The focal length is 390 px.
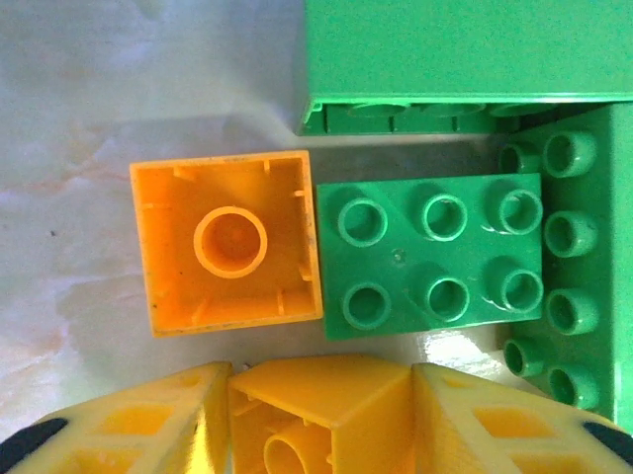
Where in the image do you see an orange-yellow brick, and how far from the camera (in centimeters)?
(316,405), 7.2 centimeters

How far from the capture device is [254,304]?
81mm

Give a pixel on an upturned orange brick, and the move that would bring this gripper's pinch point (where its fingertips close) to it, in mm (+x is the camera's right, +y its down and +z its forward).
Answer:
[229, 242], offset (-20, -29, -9)

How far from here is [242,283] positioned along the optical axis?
3.36 inches

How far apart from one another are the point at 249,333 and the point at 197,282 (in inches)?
0.84

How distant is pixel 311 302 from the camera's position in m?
0.076

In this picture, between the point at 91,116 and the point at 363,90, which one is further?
the point at 91,116

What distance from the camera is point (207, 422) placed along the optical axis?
7.4cm

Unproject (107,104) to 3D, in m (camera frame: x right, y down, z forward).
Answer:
(-0.047, -0.030, 0.087)

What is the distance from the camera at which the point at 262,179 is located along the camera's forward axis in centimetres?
8.2

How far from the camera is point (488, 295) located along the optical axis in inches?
3.12

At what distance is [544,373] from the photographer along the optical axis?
0.090 metres

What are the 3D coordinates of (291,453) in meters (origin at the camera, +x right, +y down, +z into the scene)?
(-0.005, 0.044, 0.078)

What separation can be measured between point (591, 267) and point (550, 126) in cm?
2.9

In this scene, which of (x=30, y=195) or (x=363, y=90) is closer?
(x=363, y=90)

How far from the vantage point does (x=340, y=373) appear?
86 millimetres

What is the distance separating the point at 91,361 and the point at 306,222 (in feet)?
0.207

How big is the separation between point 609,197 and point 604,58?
2.4 cm

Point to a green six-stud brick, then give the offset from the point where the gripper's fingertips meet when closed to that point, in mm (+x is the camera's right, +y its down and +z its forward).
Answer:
(435, 257), offset (22, -26, -18)
